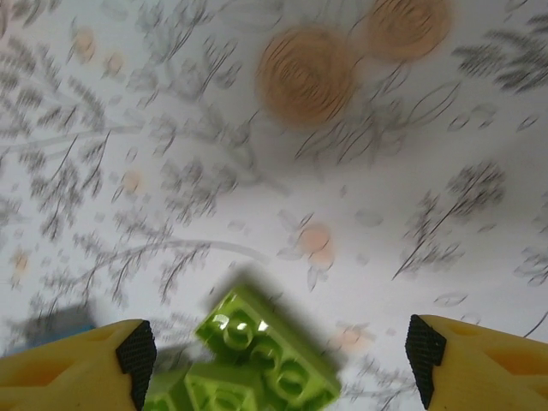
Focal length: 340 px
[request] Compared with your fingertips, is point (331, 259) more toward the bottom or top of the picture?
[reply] Point (331, 259) is nearer the top of the picture than the fingertips.
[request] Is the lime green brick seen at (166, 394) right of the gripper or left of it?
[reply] Left, that's it.
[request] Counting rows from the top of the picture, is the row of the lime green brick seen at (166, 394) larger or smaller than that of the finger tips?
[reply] The row number is larger for the lime green brick seen at (166, 394).
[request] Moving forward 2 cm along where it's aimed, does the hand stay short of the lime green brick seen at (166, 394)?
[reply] yep
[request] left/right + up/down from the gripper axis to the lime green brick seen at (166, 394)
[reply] Move 5.2 cm left and 7.3 cm down.
